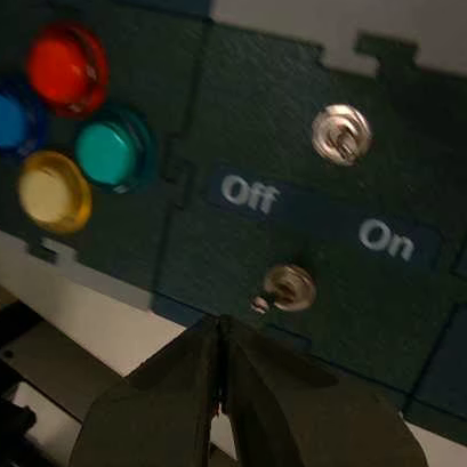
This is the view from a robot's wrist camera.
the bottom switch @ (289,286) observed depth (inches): 6.6
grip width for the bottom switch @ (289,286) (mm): 19
